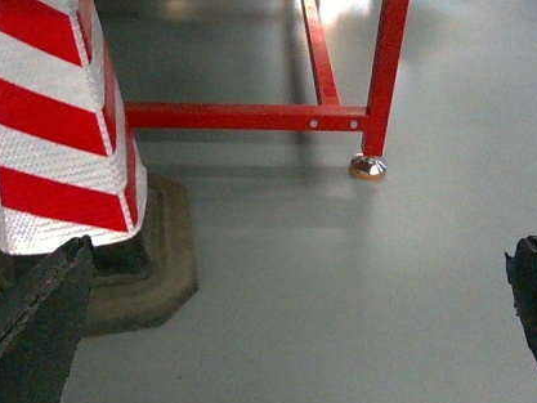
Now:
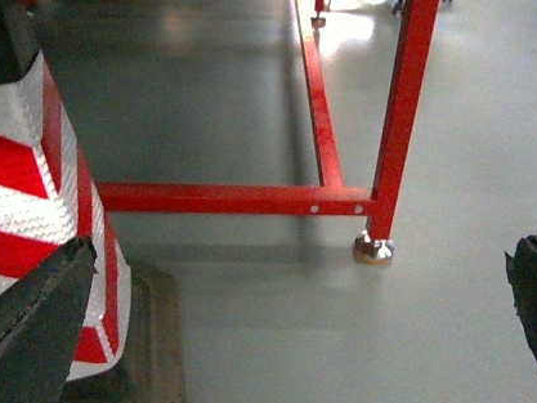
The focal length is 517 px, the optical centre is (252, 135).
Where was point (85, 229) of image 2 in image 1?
[110, 107]
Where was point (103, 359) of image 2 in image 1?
[124, 228]
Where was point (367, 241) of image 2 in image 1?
[362, 159]
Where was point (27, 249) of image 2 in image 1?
[62, 113]
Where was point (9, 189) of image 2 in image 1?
[48, 55]
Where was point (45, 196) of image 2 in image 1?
[79, 63]
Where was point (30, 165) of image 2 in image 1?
[67, 33]
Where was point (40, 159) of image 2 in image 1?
[76, 27]
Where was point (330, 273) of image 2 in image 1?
[327, 186]
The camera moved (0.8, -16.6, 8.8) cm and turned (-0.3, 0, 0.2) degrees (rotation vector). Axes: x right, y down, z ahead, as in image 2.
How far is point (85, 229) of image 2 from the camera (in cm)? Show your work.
Match in image 1: (110, 107)
Lens distortion: small
Corrected for the turn = (110, 107) rotated by (0.3, 0, -0.2) degrees = (110, 105)
Shift in y = 105 − 229 = -124 px
Pixels from centre = 105 − 135 = -30 px
Depth = (focal length × move down − pixels from centre × move ahead) / shift = (517 × (-16.6) − (-30) × 8.8) / (-124) = (-8582.2 − (-264)) / (-124) = -8318.2 / (-124) = 67.1 cm
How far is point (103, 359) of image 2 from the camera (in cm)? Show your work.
Match in image 1: (124, 228)
Lens distortion: small
Corrected for the turn = (124, 228) rotated by (0.3, 0, -0.2) degrees = (124, 226)
Shift in y = 226 − 359 = -133 px
Pixels from centre = 226 − 135 = 91 px
Depth = (focal length × move down − pixels from centre × move ahead) / shift = (517 × (-16.6) − 91 × 8.8) / (-133) = (-8582.2 − 800.8) / (-133) = -9383 / (-133) = 70.5 cm
